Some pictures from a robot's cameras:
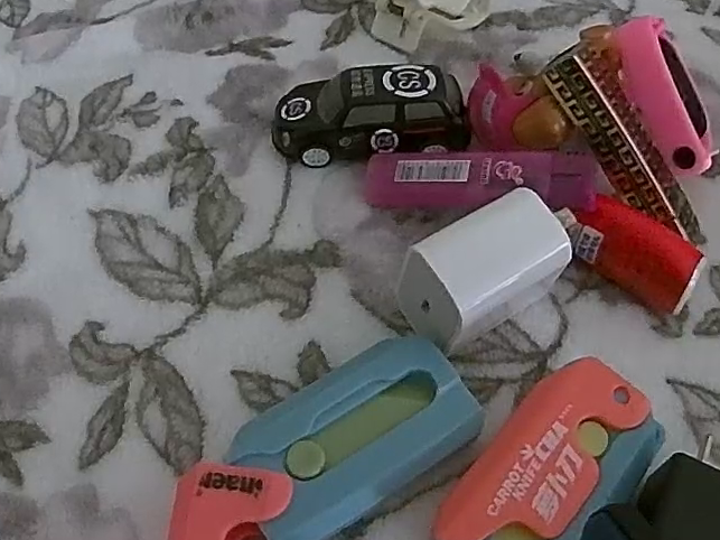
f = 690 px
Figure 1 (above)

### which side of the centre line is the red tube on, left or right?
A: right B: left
A

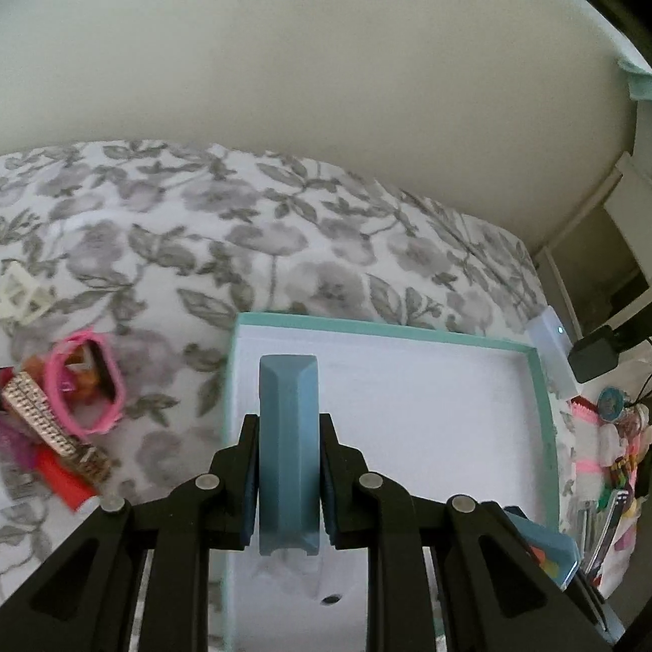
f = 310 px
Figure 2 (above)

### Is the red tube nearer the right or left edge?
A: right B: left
B

